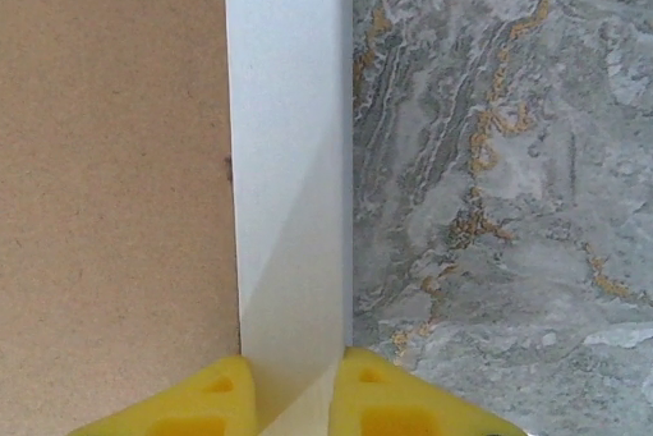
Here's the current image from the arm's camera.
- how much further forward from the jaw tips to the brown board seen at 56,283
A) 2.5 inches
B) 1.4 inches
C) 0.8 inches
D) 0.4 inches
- B
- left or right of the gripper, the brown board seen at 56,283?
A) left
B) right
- A
